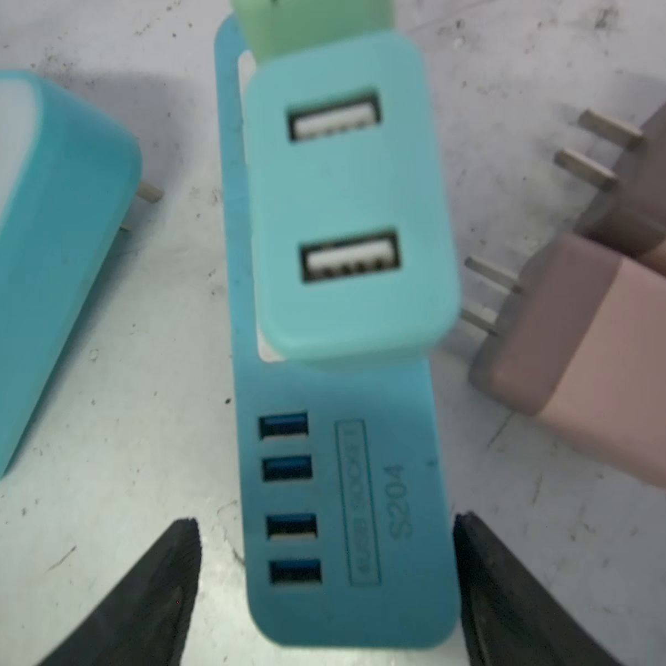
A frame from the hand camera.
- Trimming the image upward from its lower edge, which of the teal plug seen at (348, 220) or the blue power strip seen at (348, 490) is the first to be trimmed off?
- The blue power strip
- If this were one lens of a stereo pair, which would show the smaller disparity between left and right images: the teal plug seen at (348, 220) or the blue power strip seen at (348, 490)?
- The blue power strip
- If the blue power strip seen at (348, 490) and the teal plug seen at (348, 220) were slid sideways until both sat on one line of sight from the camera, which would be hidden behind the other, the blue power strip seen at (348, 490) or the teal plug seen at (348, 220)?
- The blue power strip
